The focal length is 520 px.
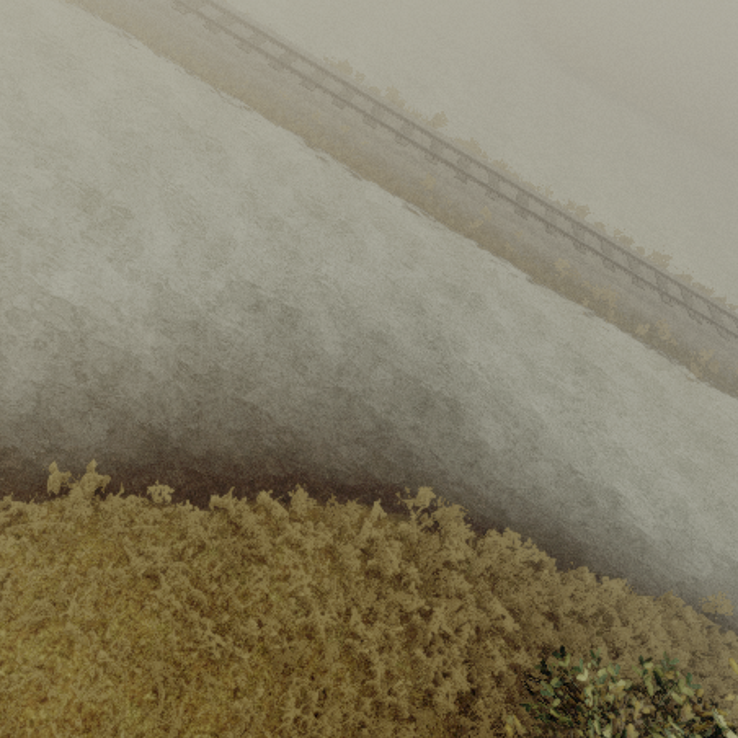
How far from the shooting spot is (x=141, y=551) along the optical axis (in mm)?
8507

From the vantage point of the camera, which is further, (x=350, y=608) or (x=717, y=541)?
(x=717, y=541)

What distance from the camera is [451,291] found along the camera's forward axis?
57.7 feet

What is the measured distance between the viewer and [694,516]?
1675 centimetres

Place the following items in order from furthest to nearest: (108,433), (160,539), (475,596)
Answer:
(475,596) > (108,433) > (160,539)

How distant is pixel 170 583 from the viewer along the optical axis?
28.6ft

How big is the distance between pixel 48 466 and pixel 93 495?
96cm

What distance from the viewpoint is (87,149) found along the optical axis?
13531mm

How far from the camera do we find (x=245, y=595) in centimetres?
921

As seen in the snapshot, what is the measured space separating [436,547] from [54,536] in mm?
6971

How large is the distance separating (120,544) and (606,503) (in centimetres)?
1240

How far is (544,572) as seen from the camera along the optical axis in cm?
1225

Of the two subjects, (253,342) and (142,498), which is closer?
(142,498)

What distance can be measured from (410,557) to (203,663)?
4.51 meters

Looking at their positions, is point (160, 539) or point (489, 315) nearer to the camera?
point (160, 539)

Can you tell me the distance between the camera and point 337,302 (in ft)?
48.0

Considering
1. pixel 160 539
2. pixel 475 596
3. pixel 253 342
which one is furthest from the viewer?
pixel 253 342

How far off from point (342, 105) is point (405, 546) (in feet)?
54.2
